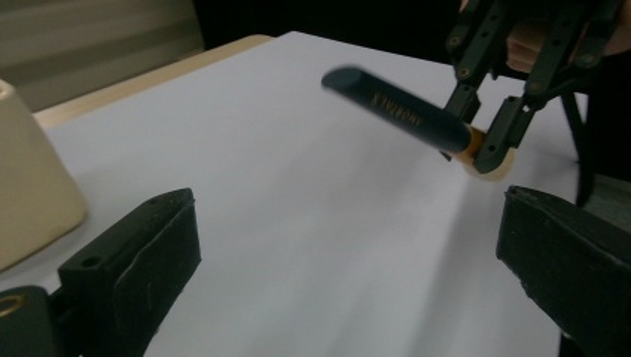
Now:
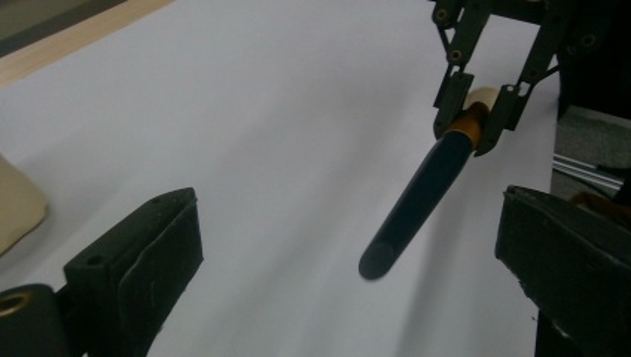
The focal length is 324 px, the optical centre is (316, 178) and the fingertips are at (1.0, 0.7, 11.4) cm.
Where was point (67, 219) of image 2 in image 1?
[101, 225]
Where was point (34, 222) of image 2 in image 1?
[73, 224]
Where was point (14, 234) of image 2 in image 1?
[53, 231]
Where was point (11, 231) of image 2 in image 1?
[50, 228]
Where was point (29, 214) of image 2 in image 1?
[68, 216]
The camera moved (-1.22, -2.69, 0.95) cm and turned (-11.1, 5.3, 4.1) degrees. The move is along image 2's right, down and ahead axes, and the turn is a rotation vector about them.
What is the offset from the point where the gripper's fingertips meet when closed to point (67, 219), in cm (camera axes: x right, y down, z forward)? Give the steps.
In image 1: (101, 225)
Lens distortion: small
Without the rotation = (101, 225) rotated by (11.1, -5.3, -4.1) degrees = (60, 180)
Disparity in y = 180 − 219 = -39 px
Pixels from centre = 180 − 178 = 2 px
Depth = (focal length × move down − pixels from centre × move ahead) ÷ disparity = (324 × (-2.69) − 2 × 0.95) ÷ (-39) = (-871.56 − 1.9) ÷ (-39) = -873.46 ÷ (-39) = 22.4 cm
Right of the camera ≈ -17.4 cm
Down from the camera ≈ 2.9 cm
Offset = (right, down, depth) − fingertips = (-17.4, 2.9, 22.4) − (1.0, 0.7, 11.4) = (-18.4, 2.2, 11.0) cm
Between the fingers? no
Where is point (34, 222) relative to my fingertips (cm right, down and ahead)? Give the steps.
In image 1: (73, 224)
Lens distortion: small
Without the rotation = (73, 224) rotated by (11.1, -5.3, -4.1) degrees = (29, 181)
Disparity in y = 181 − 222 = -41 px
Pixels from centre = 181 − 178 = 3 px
Depth = (focal length × move down − pixels from centre × move ahead) ÷ disparity = (324 × (-2.69) − 3 × 0.95) ÷ (-41) = (-871.56 − 2.85) ÷ (-41) = -874.41 ÷ (-41) = 21.3 cm
Right of the camera ≈ -18.7 cm
Down from the camera ≈ 2.9 cm
Offset = (right, down, depth) − fingertips = (-18.7, 2.9, 21.3) − (1.0, 0.7, 11.4) = (-19.7, 2.2, 9.9) cm
Between the fingers? no
